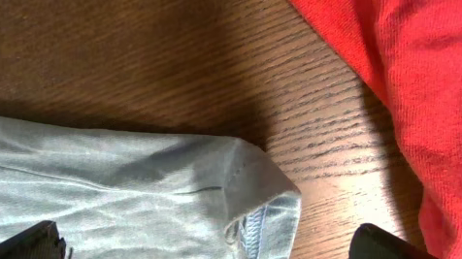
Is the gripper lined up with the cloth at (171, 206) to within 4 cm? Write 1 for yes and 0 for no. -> 1
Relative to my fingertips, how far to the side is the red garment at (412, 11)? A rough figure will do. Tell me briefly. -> Looks like 6 cm to the right.
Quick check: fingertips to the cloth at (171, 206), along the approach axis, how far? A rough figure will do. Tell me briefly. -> Approximately 4 cm.
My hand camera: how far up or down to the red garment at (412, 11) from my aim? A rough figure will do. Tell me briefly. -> 6 cm up in the tool frame.
